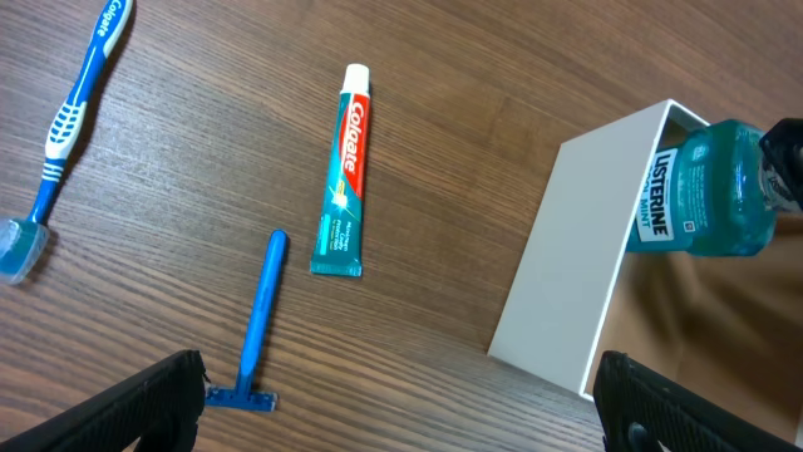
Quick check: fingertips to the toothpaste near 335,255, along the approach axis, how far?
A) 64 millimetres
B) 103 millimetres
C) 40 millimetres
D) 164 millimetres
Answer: D
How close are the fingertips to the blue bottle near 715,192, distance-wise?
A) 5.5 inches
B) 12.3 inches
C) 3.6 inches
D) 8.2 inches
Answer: D
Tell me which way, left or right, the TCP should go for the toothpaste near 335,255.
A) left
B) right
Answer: A
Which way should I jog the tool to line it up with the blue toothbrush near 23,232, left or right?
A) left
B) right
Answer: A
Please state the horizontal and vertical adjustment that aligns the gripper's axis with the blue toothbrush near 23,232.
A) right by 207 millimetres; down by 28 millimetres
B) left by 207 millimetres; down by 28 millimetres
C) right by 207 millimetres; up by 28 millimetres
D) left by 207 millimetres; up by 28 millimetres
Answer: B
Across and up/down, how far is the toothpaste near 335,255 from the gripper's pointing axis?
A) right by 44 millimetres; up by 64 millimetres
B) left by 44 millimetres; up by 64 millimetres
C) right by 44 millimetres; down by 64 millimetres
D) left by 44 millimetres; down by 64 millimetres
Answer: D
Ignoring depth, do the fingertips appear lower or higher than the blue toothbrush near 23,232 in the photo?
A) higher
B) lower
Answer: B
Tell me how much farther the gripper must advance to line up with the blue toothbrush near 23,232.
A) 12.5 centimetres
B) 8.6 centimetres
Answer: A
